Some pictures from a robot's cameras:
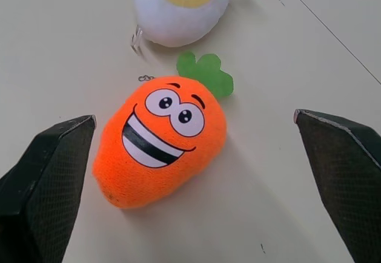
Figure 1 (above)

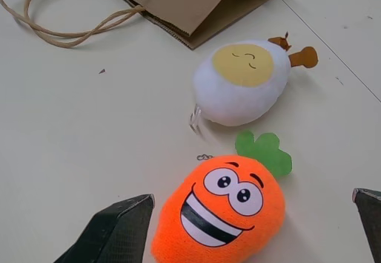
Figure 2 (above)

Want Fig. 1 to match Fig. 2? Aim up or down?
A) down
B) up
B
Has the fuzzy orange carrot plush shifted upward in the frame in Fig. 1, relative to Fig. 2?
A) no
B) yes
B
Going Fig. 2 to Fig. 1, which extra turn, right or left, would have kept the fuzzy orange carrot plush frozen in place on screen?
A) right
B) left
B
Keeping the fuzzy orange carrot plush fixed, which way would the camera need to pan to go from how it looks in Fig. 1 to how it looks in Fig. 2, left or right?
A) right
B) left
B
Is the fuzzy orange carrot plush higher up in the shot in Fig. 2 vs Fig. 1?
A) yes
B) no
B
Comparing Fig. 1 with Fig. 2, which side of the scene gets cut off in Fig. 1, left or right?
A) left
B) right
A
